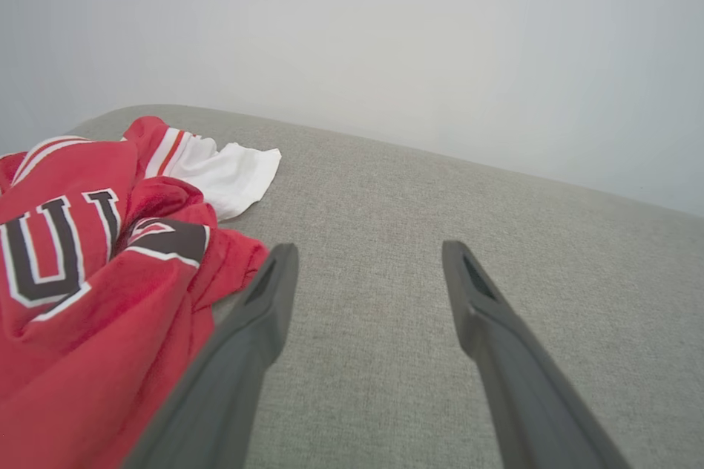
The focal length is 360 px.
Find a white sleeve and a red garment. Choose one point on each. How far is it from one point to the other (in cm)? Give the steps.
White sleeve: pixel (230, 173), depth ~ 29.8 cm
Red garment: pixel (65, 284), depth ~ 13.7 cm
Difference across the image ~ 6.3 cm
Depth difference = 29.8 - 13.7 = 16.1 cm
Straight-line distance = sqrt(difference across the image**2 + depth difference**2) = sqrt(6.3**2 + 16.1**2) = 17.3 cm
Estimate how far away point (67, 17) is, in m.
0.549
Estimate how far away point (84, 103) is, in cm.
62.5
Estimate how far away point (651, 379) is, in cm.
23.3
